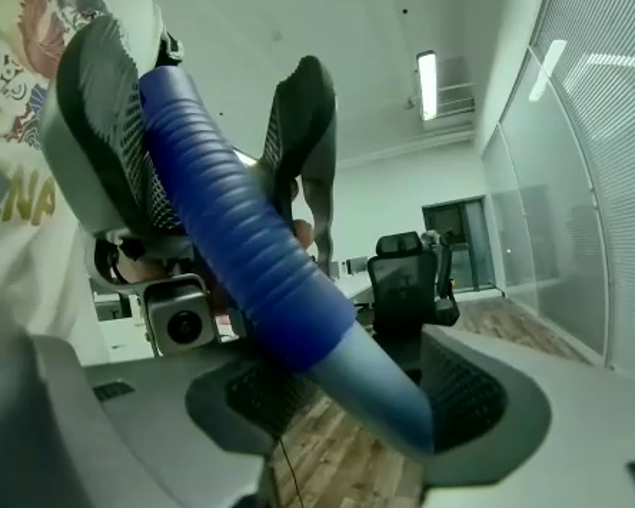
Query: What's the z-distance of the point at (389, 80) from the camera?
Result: 275 centimeters
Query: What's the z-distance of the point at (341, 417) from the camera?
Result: 150 centimeters
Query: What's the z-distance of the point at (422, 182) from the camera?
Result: 387 centimeters
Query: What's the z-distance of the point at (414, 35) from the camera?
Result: 188 centimeters
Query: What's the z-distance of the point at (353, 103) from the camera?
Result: 333 centimeters
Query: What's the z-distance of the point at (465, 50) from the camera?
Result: 191 centimeters
